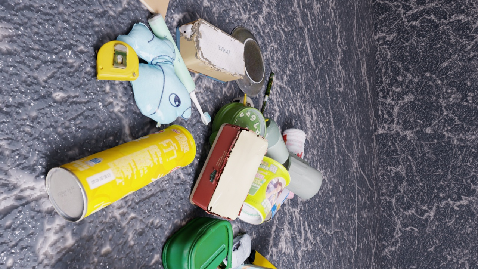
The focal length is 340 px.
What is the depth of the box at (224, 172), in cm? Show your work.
Opposite edges: (247, 128), (209, 213)
Real size across the line of sight ≈ 17.4 cm
Size in the image = √((247 - 209)² + (213 - 128)²) = 93 px
Distance = focal length × real size / size in the image = 340 × 17.4 / 93 = 63.6 cm
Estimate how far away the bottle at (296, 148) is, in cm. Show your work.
Opposite edges: (292, 128), (292, 198)
Real size across the line of sight ≈ 20.1 cm
Size in the image = 198 - 128 = 70 px
Distance = focal length × real size / size in the image = 340 × 20.1 / 70 = 97.6 cm
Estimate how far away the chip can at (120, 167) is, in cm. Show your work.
Opposite edges: (49, 200), (196, 148)
Real size across the line of sight ≈ 21.9 cm
Size in the image = √((196 - 49)² + (200 - 148)²) = 156 px
Distance = focal length × real size / size in the image = 340 × 21.9 / 156 = 47.7 cm
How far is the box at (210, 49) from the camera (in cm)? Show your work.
Opposite edges: (177, 45), (244, 45)
Real size across the line of sight ≈ 13.7 cm
Size in the image = 244 - 177 = 67 px
Distance = focal length × real size / size in the image = 340 × 13.7 / 67 = 69.5 cm
